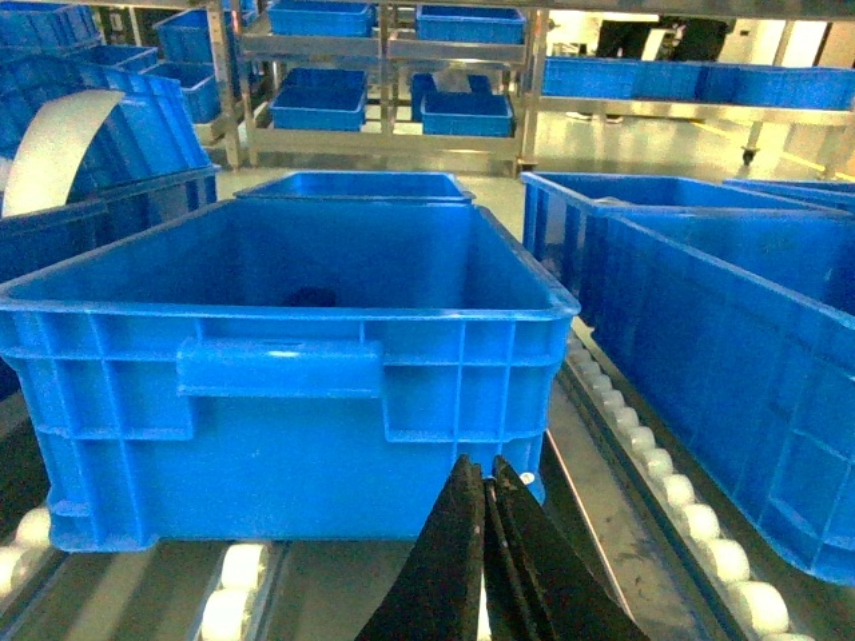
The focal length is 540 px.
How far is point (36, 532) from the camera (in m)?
0.366
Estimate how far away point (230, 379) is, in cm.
27.7
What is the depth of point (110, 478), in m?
0.318
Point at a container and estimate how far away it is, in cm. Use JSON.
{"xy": [277, 370], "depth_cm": 27.6}
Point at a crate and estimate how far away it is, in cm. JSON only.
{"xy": [728, 326], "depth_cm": 41.1}
